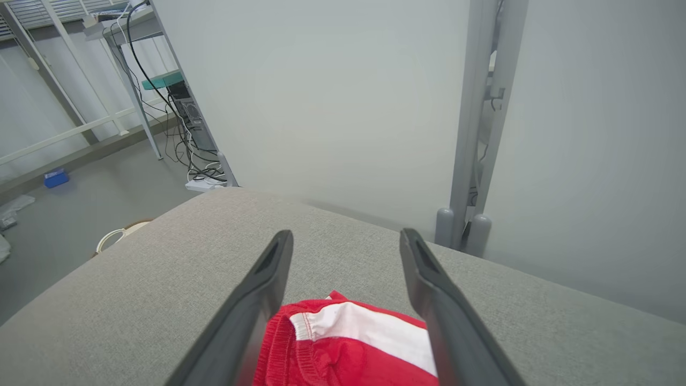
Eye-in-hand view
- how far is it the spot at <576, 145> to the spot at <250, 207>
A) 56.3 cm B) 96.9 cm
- A
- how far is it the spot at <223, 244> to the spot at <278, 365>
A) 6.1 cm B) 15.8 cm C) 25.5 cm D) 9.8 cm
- C
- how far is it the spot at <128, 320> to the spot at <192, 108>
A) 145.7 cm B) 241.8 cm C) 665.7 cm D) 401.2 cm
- A
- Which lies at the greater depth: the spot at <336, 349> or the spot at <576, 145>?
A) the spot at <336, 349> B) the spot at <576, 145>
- B
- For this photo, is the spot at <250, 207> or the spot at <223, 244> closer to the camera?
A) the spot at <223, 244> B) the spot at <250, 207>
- A
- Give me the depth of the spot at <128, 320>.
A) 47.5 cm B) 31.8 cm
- B
